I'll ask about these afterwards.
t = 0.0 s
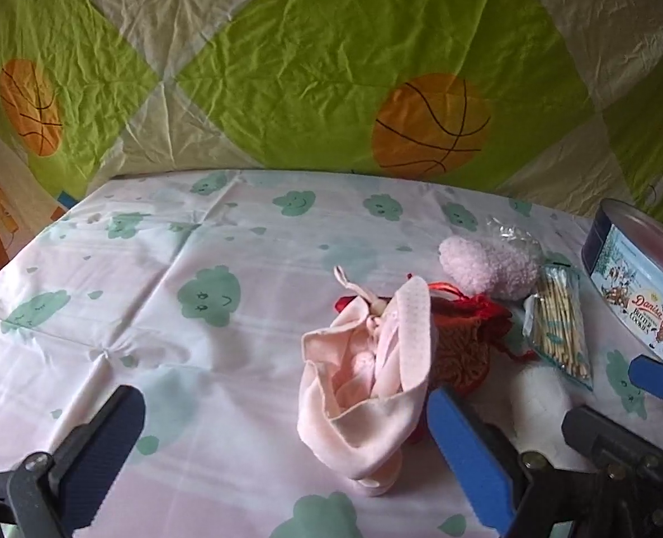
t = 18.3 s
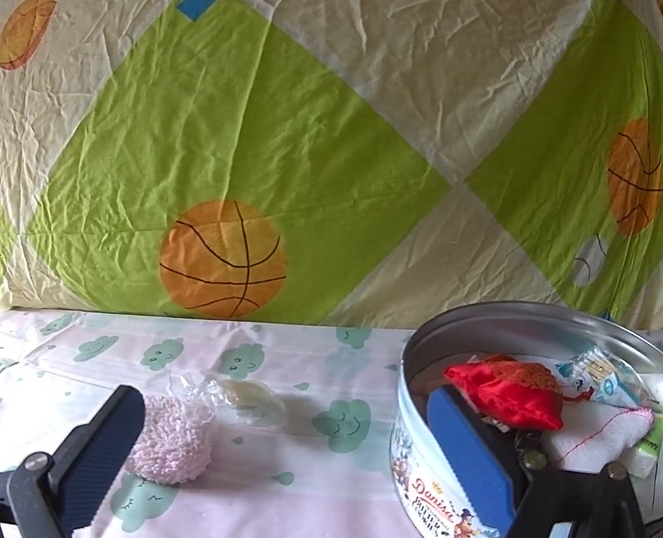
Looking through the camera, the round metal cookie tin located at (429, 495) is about 14.3 centimetres away.
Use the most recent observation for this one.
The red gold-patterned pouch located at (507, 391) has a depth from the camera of 17.1 centimetres.
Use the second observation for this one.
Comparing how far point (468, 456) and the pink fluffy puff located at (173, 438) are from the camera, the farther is the pink fluffy puff located at (173, 438).
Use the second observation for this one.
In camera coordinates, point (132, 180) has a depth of 31.8 centimetres.
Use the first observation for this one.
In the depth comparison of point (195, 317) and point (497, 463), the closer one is point (497, 463).
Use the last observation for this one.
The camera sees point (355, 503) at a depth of 17.2 centimetres.
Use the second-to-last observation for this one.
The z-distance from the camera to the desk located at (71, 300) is 20.9 centimetres.
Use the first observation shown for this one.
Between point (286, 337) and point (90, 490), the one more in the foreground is point (90, 490).
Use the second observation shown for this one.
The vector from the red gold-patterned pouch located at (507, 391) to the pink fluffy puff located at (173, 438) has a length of 20.4 centimetres.
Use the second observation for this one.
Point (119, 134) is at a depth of 30.1 centimetres.
